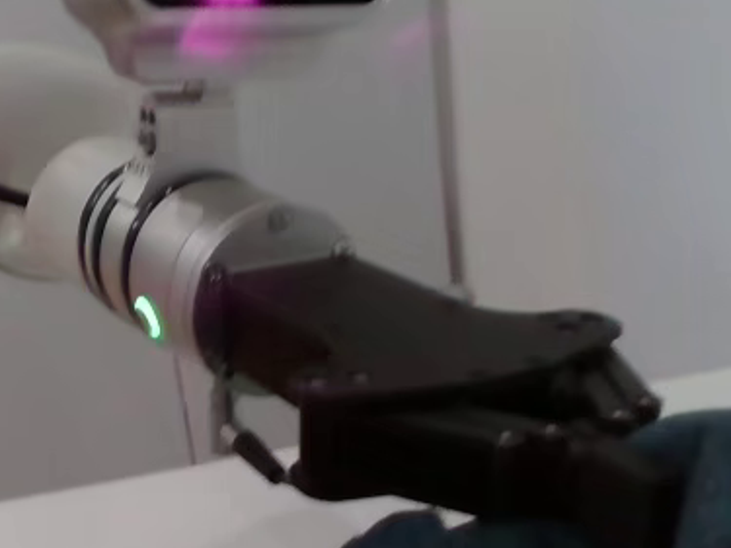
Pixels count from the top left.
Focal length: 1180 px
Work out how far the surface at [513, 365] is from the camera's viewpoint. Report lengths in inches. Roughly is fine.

The camera is 10 inches from the surface at [513, 365].

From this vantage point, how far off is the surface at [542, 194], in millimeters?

It's about 1179 millimeters away.

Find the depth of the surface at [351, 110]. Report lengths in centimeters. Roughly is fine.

I'd estimate 146 centimeters.

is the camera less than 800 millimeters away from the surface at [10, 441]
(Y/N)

N

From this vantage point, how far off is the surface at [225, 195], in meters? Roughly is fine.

Roughly 0.37 meters.

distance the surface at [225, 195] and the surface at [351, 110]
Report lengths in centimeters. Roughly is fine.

Around 110 centimeters, point to point.

